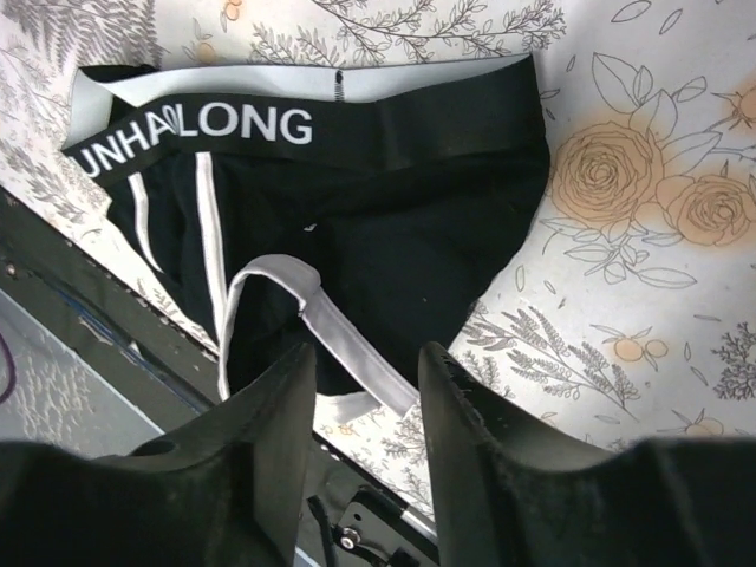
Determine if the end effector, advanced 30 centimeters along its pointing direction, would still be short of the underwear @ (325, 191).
No

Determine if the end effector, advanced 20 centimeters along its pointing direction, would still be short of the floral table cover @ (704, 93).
No

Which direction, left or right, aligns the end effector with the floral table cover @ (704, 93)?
Right

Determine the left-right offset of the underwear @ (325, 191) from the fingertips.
Left: 2.2 centimeters

